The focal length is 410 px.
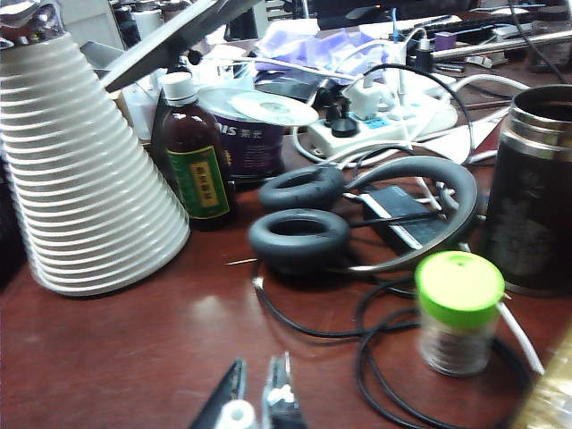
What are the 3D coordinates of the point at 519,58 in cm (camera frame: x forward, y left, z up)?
(86.1, -48.2, 32.6)

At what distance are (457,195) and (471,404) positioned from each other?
0.19m

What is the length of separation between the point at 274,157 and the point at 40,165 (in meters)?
0.28

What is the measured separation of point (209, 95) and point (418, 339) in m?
0.39

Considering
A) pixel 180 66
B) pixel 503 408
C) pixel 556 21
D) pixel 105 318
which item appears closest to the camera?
pixel 503 408

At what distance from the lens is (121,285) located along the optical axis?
0.41m

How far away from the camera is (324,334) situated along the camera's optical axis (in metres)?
0.34

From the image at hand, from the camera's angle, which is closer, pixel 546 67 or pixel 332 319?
pixel 332 319

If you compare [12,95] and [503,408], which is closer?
[503,408]

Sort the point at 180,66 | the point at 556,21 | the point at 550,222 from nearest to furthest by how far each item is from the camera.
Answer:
1. the point at 550,222
2. the point at 180,66
3. the point at 556,21

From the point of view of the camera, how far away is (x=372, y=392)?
0.968 ft

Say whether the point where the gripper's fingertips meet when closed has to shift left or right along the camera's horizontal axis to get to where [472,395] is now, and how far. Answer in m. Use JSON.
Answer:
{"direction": "right", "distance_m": 0.135}

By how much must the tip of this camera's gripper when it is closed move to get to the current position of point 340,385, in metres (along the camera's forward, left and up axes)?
(0.207, -0.046, -0.091)

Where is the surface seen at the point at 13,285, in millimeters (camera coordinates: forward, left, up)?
(448, 305, -80)

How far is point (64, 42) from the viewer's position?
0.35 metres

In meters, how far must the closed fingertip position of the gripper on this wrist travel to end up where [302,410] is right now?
0.22

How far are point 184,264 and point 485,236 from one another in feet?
0.98

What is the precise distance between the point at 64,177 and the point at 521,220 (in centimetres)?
38.9

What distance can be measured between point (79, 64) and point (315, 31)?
0.65 m

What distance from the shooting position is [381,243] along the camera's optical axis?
16.77 inches

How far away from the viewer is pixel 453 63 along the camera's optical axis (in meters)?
0.86

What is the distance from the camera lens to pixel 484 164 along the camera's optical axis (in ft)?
1.72

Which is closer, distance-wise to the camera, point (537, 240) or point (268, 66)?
point (537, 240)

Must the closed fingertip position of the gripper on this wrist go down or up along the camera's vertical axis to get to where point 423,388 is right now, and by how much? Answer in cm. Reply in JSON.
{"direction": "down", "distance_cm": 8.9}

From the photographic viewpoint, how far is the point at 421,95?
64.5cm

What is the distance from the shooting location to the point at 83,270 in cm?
40.1

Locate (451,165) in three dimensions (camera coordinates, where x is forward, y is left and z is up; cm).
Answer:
(42.3, -16.6, 4.9)
